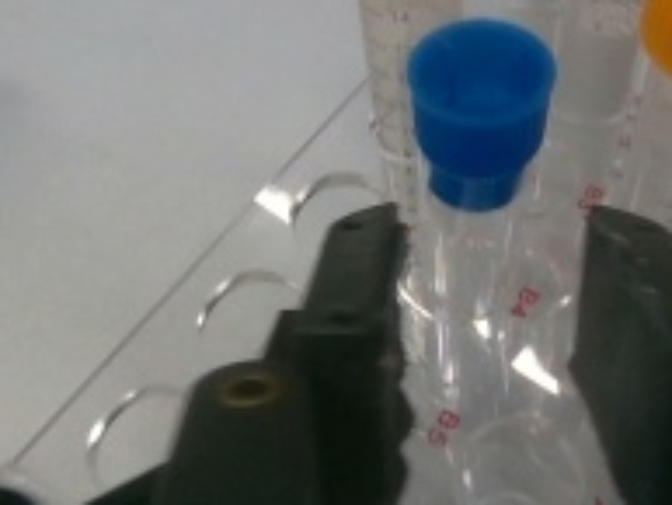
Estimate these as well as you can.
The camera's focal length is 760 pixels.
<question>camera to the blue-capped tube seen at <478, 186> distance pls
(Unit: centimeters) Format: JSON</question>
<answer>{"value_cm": 7.9}</answer>
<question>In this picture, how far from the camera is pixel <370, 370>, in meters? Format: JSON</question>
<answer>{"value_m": 0.074}</answer>
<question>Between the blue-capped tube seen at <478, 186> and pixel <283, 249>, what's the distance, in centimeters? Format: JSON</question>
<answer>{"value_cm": 14.0}</answer>
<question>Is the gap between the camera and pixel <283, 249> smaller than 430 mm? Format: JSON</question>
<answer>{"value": true}</answer>
